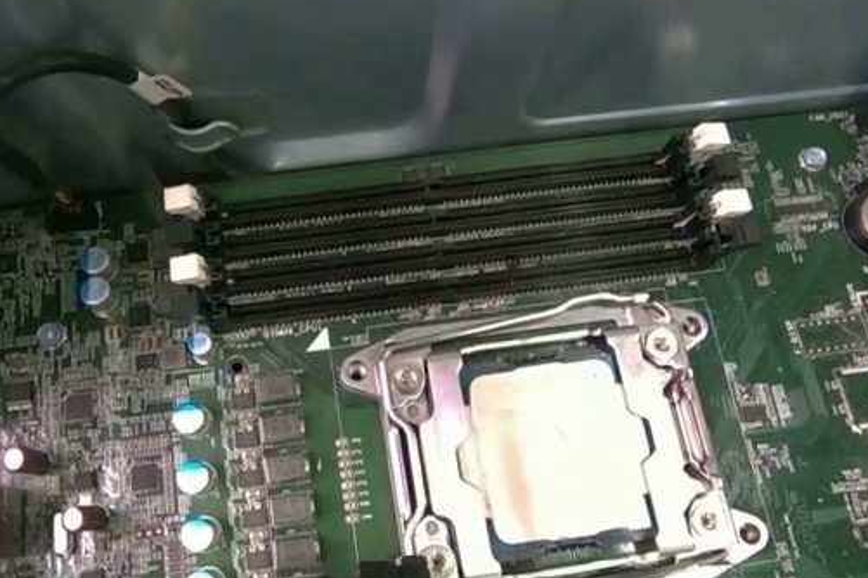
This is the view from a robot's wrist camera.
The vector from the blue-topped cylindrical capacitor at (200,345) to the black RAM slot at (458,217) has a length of 3.2 inches.
